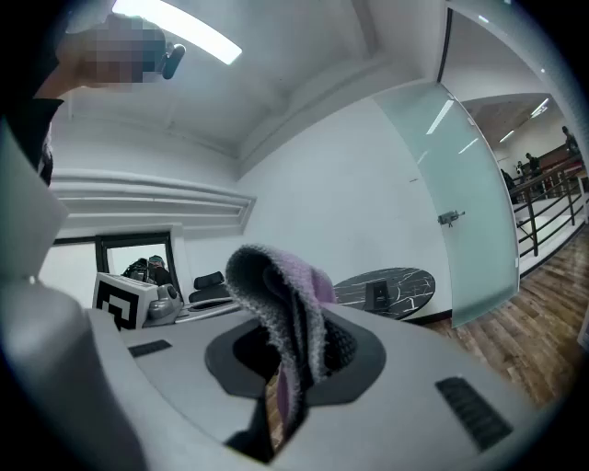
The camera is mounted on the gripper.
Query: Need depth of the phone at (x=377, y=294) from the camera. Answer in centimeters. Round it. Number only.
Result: 65
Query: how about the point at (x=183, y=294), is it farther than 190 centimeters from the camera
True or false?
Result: False
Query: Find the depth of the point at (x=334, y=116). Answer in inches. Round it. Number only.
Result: 52
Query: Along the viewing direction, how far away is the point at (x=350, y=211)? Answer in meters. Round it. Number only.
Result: 1.33
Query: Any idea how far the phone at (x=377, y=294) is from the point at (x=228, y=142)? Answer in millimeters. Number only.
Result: 3012
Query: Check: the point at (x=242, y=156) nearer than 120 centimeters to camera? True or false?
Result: False
